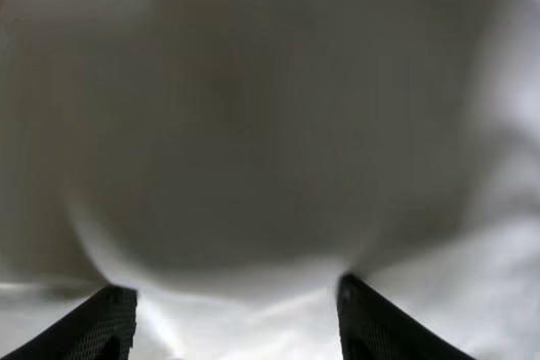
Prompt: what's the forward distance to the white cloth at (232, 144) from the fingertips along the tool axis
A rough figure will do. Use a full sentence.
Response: Looking down the gripper's axis, the fingertips are behind the white cloth at (232, 144) by 2 cm.

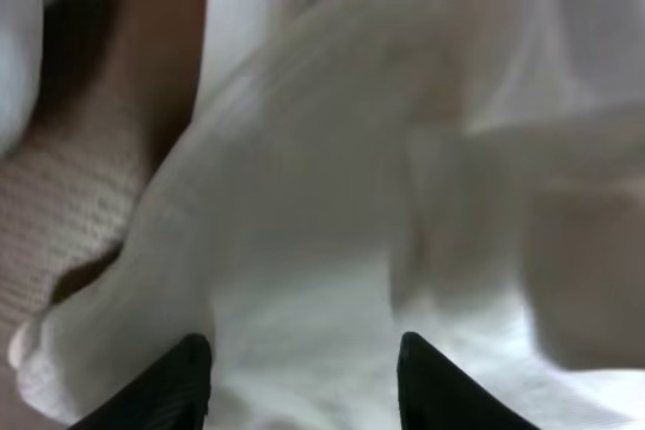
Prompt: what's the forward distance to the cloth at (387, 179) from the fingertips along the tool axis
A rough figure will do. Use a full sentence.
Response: Looking down the gripper's axis, the fingertips are behind the cloth at (387, 179) by 3 cm.

